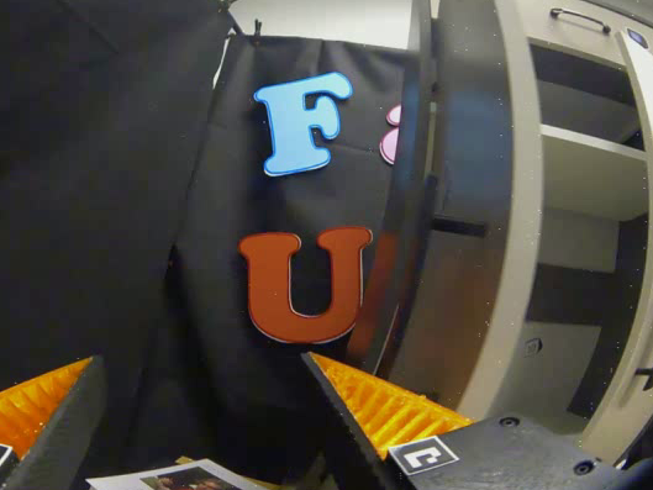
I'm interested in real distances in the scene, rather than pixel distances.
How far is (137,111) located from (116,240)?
339 millimetres

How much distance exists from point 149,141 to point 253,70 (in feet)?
1.715

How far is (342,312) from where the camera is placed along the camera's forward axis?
3.207 feet

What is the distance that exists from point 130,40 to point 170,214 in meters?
0.510

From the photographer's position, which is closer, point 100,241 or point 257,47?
point 100,241

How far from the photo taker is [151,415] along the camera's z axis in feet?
2.833

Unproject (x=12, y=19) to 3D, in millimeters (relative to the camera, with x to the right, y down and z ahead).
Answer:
(-479, -409, 379)

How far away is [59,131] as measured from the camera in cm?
57.3

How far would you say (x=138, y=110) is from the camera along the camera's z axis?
0.768 m

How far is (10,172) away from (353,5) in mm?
2053

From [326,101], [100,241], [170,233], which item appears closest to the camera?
[100,241]

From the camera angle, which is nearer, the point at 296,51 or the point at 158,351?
the point at 158,351

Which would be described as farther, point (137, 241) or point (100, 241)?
point (137, 241)

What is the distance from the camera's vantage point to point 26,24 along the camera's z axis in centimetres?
41.1

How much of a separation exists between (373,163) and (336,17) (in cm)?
134.8

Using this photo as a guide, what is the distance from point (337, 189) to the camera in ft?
3.486

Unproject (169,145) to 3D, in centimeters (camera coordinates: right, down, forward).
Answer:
(-39.2, -28.6, 90.9)

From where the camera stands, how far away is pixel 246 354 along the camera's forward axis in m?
0.952

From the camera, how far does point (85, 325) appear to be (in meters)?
0.706

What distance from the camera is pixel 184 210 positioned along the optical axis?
3.294ft

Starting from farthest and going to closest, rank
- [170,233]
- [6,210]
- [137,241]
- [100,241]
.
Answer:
[170,233] → [137,241] → [100,241] → [6,210]

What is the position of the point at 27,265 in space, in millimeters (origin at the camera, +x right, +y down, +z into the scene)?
(-521, 64, 558)

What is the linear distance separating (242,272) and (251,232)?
121 millimetres
